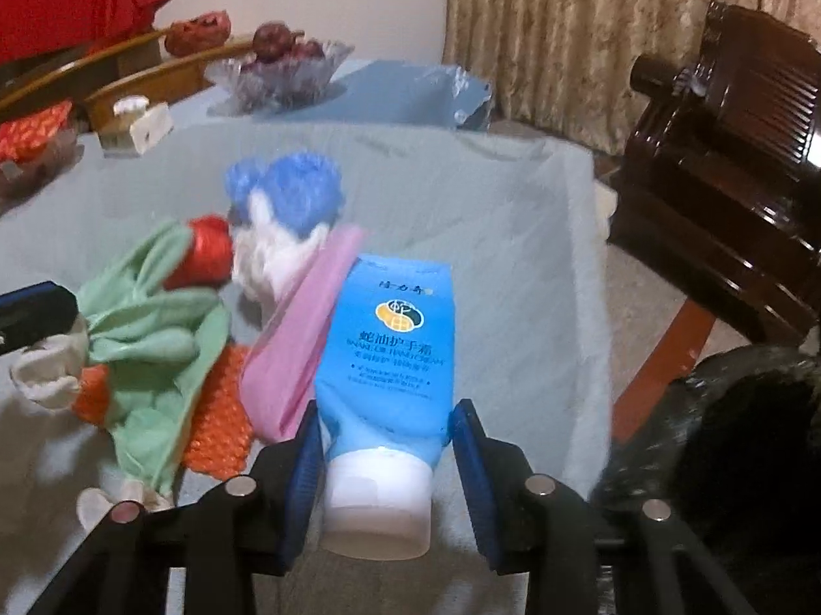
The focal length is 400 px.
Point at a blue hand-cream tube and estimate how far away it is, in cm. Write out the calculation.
Pixel: (387, 364)
Edge pixels: (318, 406), (449, 409)
Apparent span = sqrt((449 - 318)^2 + (409 - 406)^2) = 131 px
Real span: about 4.0 cm
Depth = focal length * real span / apparent span = 400 * 4.0 / 131 = 12.2 cm
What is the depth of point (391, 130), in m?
0.42
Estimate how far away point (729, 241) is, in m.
0.80
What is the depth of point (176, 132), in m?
0.54
